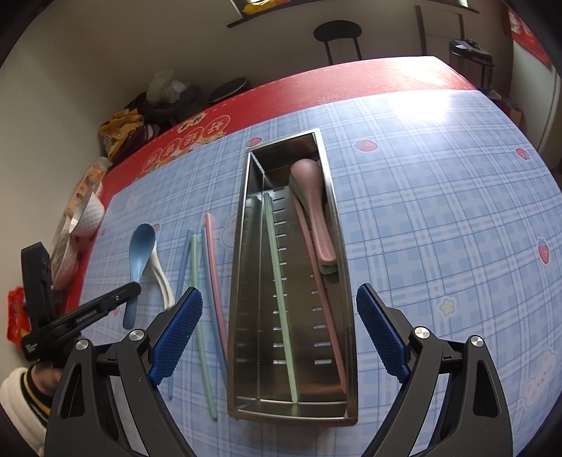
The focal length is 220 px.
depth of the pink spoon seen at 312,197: 21 centimetres.
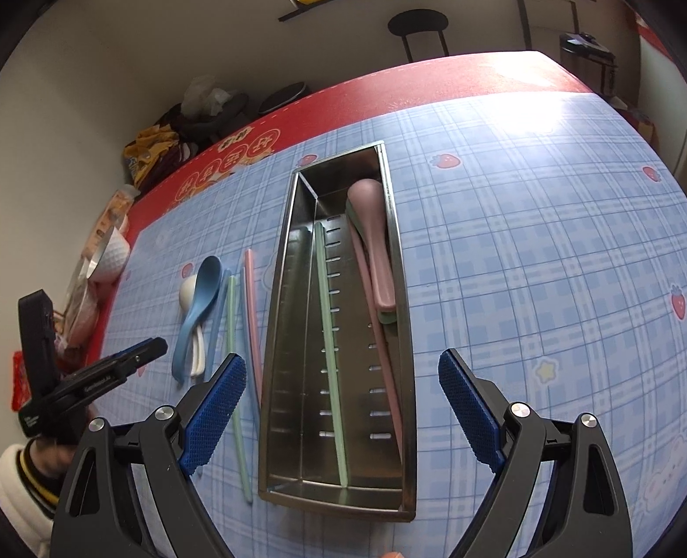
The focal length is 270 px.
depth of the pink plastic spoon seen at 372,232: 21 centimetres.
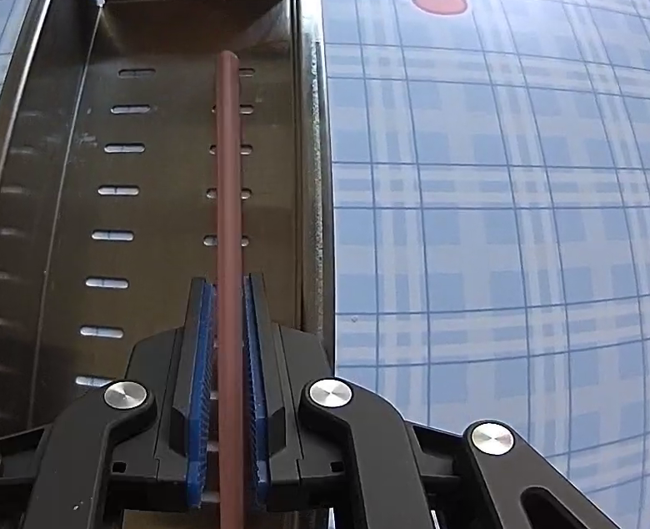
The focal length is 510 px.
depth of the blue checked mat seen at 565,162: 18 centimetres.
